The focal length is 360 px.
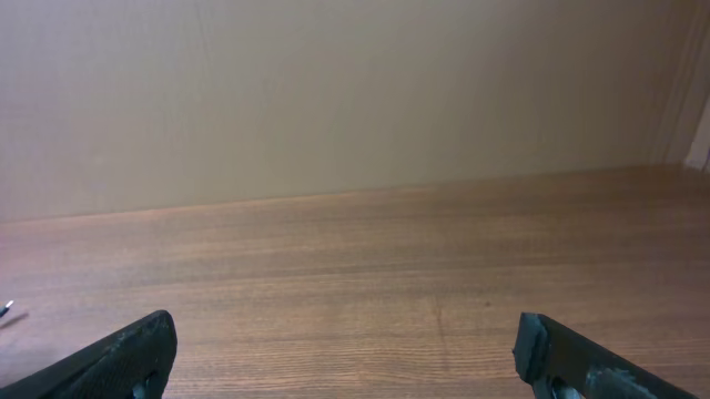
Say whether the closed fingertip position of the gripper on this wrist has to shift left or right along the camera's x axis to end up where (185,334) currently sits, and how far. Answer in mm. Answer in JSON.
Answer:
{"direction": "left", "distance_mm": 166}

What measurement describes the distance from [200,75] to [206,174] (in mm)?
167

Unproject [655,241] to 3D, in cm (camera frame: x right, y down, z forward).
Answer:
(35.4, 5.0, 41.5)

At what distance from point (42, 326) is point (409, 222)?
17.84 inches

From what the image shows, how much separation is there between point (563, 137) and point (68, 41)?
788 millimetres

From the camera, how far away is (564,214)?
1.606ft

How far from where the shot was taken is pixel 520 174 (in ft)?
2.04

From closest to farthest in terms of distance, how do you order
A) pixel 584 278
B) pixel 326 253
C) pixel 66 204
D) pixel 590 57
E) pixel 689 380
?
pixel 689 380
pixel 584 278
pixel 326 253
pixel 590 57
pixel 66 204

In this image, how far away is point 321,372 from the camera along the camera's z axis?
0.30m

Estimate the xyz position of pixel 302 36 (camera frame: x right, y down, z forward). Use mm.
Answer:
(-72, -239, 526)

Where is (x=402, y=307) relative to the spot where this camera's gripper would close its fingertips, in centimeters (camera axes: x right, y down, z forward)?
(5.1, 7.5, 26.8)

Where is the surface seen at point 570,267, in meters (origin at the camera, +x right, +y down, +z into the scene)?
(0.239, 0.075, 0.388)

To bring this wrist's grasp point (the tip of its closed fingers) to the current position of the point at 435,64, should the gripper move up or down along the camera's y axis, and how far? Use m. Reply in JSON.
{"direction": "up", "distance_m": 0.237}

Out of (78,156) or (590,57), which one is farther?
(78,156)

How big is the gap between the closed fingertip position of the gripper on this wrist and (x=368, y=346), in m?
0.25

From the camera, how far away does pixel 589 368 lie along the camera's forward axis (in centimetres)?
6.9

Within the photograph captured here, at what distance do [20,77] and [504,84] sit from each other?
2.470ft

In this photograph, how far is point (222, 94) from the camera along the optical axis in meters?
0.57

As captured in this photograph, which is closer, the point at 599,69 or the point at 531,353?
the point at 531,353

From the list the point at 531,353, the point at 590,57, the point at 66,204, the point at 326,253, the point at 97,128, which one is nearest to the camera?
the point at 531,353

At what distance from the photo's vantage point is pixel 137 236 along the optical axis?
1.847 feet

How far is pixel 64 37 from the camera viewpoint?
530 mm

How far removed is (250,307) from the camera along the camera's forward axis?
0.38 meters

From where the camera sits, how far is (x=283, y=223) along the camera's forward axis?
21.67 inches

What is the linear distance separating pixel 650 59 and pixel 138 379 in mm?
720

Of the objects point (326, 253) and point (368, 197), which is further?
point (368, 197)

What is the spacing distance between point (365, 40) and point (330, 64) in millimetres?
63
